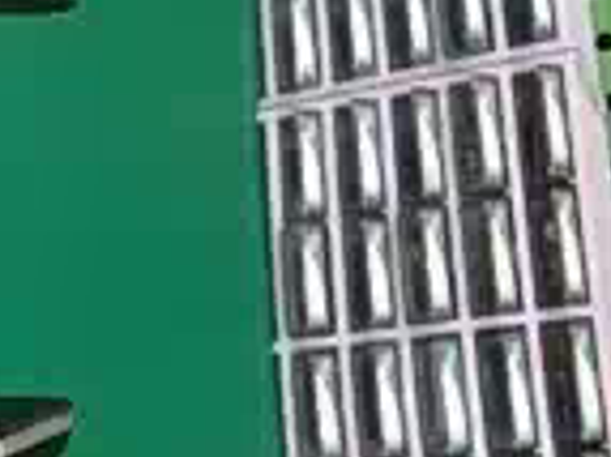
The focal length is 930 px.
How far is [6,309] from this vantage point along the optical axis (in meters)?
0.455

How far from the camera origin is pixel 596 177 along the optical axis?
606mm

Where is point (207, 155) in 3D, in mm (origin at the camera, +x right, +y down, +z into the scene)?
(-59, -46, 601)

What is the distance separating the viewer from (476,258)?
57.6 cm

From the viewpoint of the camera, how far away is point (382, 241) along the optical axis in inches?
23.69

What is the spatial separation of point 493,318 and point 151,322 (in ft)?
0.662

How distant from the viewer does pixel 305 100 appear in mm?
642

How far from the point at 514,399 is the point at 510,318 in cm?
5.0

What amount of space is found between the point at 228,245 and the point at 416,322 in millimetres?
129

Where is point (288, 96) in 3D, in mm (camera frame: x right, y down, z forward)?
(-9, -92, 650)

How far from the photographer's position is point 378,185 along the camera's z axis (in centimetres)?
60.7

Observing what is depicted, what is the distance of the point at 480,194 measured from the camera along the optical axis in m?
0.579

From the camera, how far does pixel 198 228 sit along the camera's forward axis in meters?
0.581

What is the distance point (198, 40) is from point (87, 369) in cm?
23.0

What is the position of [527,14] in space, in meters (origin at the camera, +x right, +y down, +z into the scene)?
(0.145, -0.140, 0.585)

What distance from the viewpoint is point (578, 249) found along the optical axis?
1.795 ft
